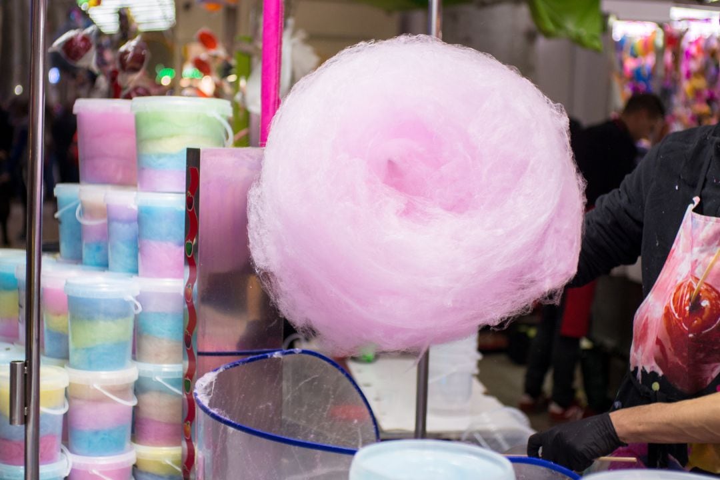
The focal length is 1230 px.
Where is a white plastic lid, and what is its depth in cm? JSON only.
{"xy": [182, 105], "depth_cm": 214.9}
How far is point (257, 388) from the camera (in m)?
1.916
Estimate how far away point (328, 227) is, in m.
1.617
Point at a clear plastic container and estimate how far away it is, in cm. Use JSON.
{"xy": [176, 136], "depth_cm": 216.1}
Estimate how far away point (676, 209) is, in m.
2.041
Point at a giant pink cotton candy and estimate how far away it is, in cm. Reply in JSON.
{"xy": [413, 197], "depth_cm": 166.4}
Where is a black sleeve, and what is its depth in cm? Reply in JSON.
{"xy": [615, 225], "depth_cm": 217.4}
